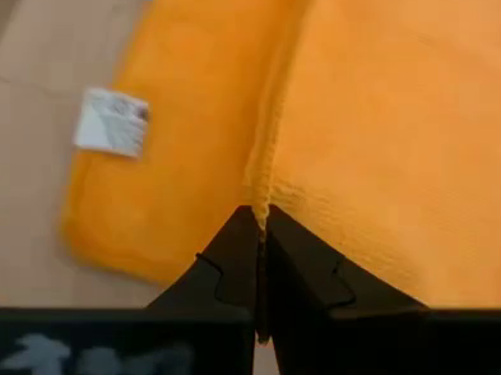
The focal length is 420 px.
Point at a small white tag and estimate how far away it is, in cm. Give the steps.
Position in the image: (114, 119)
Endpoints: (81, 116), (146, 129)
Apparent size = sqrt((146 - 81)**2 + (129 - 116)**2) = 66 px
Physical size ~ 2.1 cm
Depth = focal length * physical size / apparent size = 420 * 2.1 / 66 = 13.4 cm
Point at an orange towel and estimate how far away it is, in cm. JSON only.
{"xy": [348, 66], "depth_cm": 17.2}
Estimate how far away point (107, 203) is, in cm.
12.7
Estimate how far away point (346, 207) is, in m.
0.145
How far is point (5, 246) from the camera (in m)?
0.115
